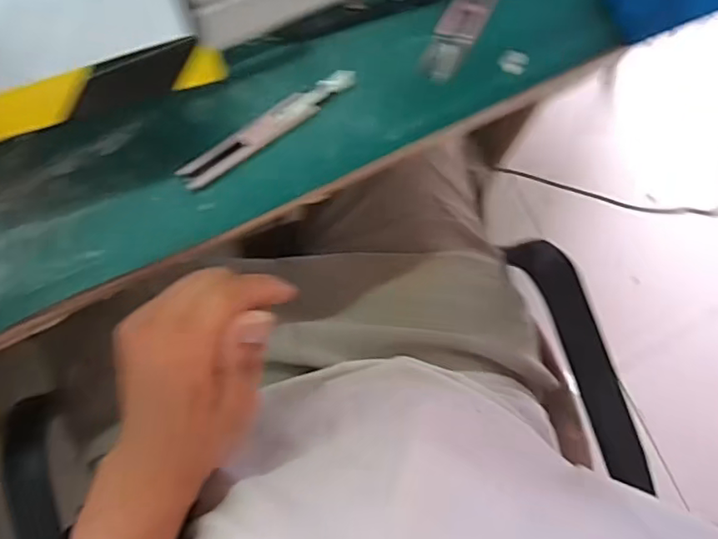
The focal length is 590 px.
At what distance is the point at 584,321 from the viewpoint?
552 millimetres

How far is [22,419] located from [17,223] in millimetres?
212

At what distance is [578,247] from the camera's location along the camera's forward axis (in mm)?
1318

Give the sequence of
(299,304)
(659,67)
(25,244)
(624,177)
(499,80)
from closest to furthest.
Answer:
(25,244)
(499,80)
(299,304)
(659,67)
(624,177)

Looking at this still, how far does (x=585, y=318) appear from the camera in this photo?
55.1cm

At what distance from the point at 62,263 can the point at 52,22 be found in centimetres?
15.7

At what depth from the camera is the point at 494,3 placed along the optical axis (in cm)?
44.8

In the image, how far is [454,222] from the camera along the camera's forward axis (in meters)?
0.59

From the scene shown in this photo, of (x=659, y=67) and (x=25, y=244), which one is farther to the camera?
(x=659, y=67)

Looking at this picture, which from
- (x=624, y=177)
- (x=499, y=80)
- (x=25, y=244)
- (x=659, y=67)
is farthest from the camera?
(x=624, y=177)

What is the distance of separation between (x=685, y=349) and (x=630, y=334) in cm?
11.6

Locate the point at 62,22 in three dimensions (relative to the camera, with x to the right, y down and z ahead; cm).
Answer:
(-16.4, -13.6, 33.1)

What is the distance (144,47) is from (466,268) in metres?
0.34

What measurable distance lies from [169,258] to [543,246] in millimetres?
347

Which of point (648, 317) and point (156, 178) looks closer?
point (156, 178)

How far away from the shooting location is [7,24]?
32.4 centimetres

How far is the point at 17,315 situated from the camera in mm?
397

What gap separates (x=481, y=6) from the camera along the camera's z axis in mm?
448

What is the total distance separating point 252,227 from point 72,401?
0.877 ft

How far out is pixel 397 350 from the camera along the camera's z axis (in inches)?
21.57

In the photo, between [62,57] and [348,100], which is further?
[348,100]

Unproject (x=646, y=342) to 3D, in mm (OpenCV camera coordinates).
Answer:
(616, 156, 1238)

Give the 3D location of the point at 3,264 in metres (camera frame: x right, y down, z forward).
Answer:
(-0.236, -0.003, 0.399)
